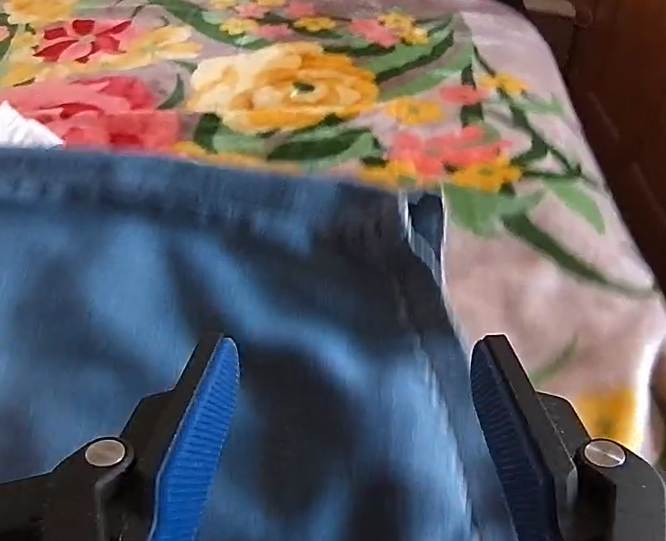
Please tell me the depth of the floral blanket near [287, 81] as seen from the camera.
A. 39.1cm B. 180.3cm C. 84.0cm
C
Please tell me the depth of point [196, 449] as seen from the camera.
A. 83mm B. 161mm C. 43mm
A
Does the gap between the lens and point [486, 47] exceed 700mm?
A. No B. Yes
B
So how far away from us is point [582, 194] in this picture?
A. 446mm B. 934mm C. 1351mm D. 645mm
D
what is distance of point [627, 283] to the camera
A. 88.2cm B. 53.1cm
B
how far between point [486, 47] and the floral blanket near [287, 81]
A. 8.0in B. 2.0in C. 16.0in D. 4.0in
C
